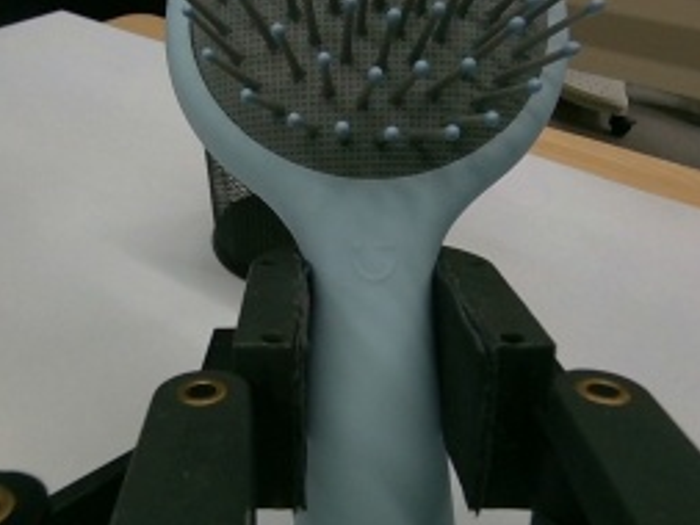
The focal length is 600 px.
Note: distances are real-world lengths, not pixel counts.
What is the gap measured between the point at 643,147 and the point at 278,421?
1957 millimetres

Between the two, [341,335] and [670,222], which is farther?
[670,222]

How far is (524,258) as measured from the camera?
31.6cm

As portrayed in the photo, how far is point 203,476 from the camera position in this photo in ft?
0.162

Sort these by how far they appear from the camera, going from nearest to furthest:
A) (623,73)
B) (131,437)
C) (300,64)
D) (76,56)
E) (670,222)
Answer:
(300,64), (131,437), (670,222), (76,56), (623,73)

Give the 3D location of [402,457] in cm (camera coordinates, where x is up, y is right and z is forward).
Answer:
(-2.6, 0.7, 8.1)

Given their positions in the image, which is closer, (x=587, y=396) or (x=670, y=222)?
(x=587, y=396)

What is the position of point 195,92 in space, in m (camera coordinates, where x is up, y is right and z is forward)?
(0.025, -0.023, 0.086)

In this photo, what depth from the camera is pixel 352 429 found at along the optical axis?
80 mm

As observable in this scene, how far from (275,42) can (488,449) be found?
5.8 centimetres

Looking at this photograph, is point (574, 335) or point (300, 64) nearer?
point (300, 64)

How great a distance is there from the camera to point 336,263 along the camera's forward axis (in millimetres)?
83

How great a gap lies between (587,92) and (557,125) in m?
0.130

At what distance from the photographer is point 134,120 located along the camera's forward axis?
0.411 meters

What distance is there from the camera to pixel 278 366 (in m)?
0.066

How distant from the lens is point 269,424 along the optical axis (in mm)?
67

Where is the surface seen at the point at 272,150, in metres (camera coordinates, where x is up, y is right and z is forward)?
(0.016, -0.011, 0.084)

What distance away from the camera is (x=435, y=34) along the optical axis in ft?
0.269

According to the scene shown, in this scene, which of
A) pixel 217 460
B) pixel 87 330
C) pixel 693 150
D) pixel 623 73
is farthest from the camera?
pixel 693 150

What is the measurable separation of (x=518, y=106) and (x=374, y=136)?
0.022 m

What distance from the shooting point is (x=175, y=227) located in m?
0.317

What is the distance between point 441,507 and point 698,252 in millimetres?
301
